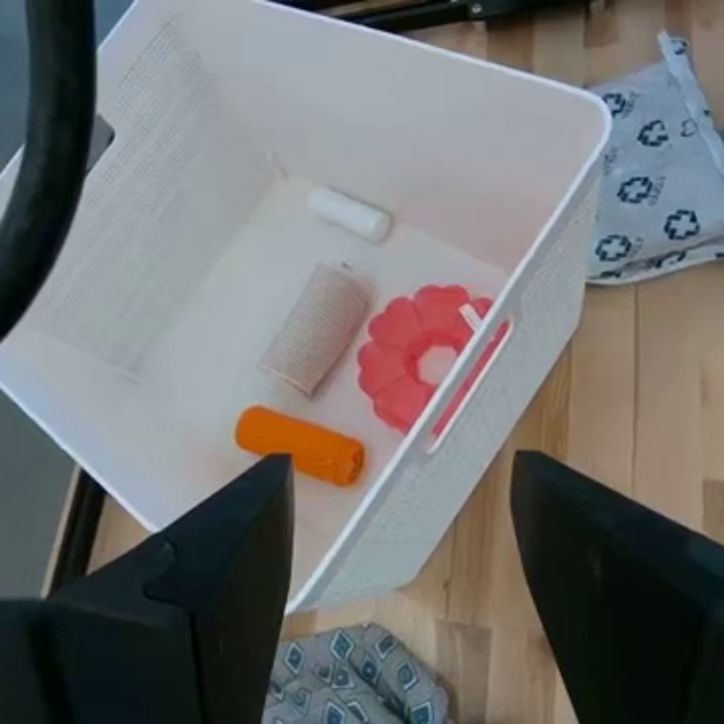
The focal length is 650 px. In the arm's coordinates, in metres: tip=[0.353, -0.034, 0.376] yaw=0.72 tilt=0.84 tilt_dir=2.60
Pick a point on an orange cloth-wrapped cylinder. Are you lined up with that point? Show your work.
Orange cloth-wrapped cylinder: pixel (328, 455)
Where the gripper would land if lowered vertically: (547, 622)
Offset right in the image ≈ -0.146 m
Offset up in the image ≈ 0.123 m
Image right, in the arm's axes = (cos(yaw), sin(yaw)) = (cos(0.72), sin(0.72)) = (0.752, 0.659)
Image up, in the arm's axes = (-sin(yaw), cos(yaw)) = (-0.659, 0.752)
Move = offset right · image right + offset up · image up = -0.146 · (0.752, 0.659) + 0.123 · (-0.659, 0.752) = (-0.191, -0.004) m
Target = tip + move = (0.353, -0.034) + (-0.191, -0.004) = (0.162, -0.038) m
Length of the move = √((-0.191)² + (-0.004)²) = 0.191 m
Lined up (within 0.02 m)? 0.191 ≥ 0.02, so no
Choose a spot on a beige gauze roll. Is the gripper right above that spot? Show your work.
Beige gauze roll: pixel (314, 338)
Where the gripper would land if lowered vertically: (547, 622)
Offset right in the image ≈ -0.155 m
Offset up in the image ≈ 0.219 m
Image right, in the arm's axes = (cos(yaw), sin(yaw)) = (cos(0.72), sin(0.72)) = (0.752, 0.659)
Image up, in the arm's axes = (-sin(yaw), cos(yaw)) = (-0.659, 0.752)
Move = offset right · image right + offset up · image up = -0.155 · (0.752, 0.659) + 0.219 · (-0.659, 0.752) = (-0.261, 0.063) m
Target = tip + move = (0.353, -0.034) + (-0.261, 0.063) = (0.092, 0.029) m
Length of the move = √((-0.261)² + 0.063²) = 0.268 m
Lined up (within 0.02 m)? 0.268 ≥ 0.02, so no
